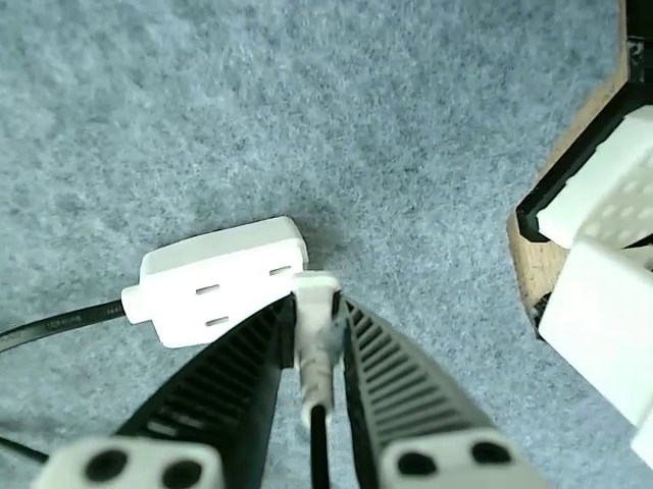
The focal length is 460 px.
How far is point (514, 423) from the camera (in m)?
0.231
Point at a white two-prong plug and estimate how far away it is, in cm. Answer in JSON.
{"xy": [316, 351], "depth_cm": 12.0}
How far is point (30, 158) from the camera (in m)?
0.123
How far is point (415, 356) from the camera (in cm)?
10.2
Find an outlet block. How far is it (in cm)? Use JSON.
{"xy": [219, 280], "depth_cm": 13.2}
